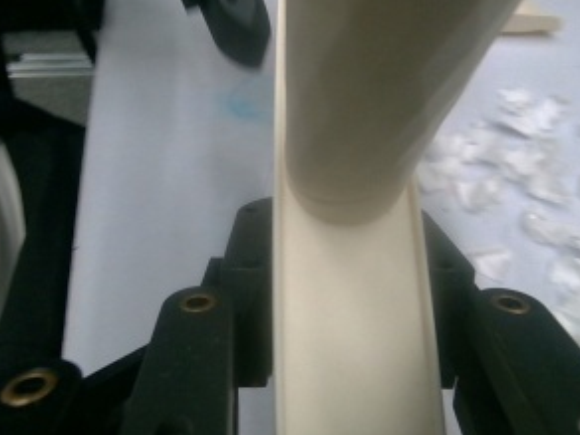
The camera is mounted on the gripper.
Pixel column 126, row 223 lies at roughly 8.4 inches from the camera.
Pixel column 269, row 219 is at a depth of 3.8 inches.
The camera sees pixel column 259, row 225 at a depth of 3.7 inches.
